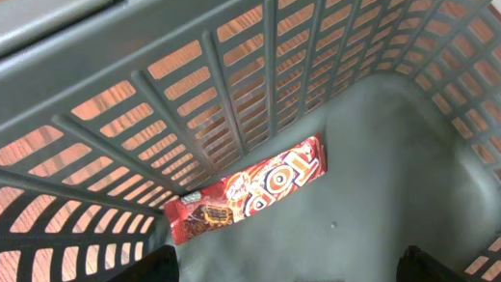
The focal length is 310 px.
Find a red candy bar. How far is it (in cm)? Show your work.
Location: (230, 200)
Opposite edges: (170, 227), (323, 156)
Size in the image = √((323 − 170)² + (227 − 156)²) = 169 px
True size ≈ 17.1 cm
Distance = focal length × true size / size in the image = 310 × 17.1 / 169 = 31.4 cm
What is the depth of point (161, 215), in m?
0.315
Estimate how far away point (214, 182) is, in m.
0.330
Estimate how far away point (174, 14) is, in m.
0.122
